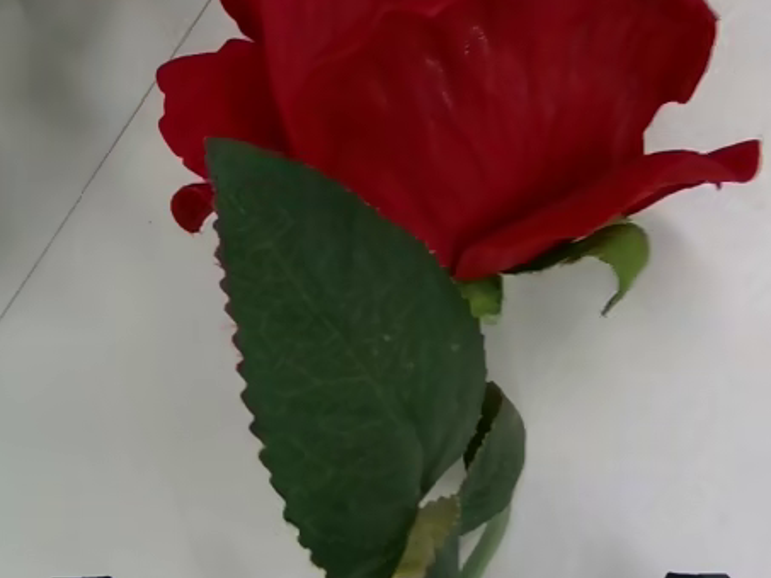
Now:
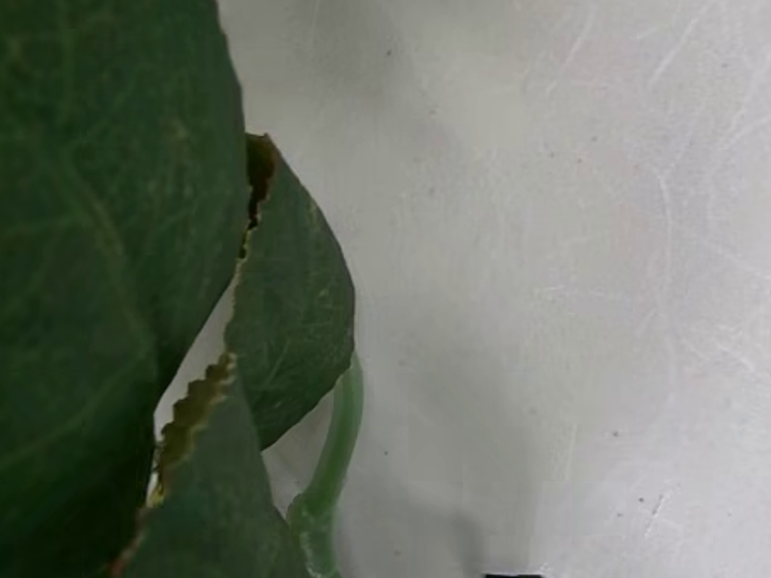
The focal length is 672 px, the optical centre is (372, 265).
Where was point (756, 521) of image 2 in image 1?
out of view
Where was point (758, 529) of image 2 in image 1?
out of view
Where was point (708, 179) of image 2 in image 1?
out of view
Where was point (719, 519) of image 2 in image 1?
out of view
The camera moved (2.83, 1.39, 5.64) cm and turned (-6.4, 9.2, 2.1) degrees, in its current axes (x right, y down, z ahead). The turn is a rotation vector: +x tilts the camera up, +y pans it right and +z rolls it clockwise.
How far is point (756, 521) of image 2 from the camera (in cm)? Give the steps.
Same point in image 1: out of view, so can't triangulate
Depth ≈ 10.1 cm
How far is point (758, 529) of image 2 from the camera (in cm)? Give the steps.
Same point in image 1: out of view, so can't triangulate
Depth ≈ 10.1 cm
